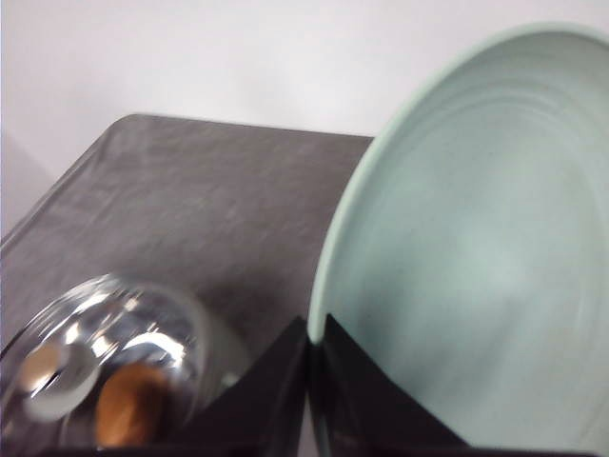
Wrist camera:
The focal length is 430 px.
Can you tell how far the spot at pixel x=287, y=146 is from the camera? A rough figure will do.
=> 75 centimetres.
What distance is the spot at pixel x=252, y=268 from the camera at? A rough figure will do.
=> 61 centimetres.
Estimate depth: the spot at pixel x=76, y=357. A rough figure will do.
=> 36 centimetres.
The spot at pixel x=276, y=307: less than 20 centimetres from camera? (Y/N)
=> N.
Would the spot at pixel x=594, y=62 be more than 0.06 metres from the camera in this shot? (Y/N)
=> Y.
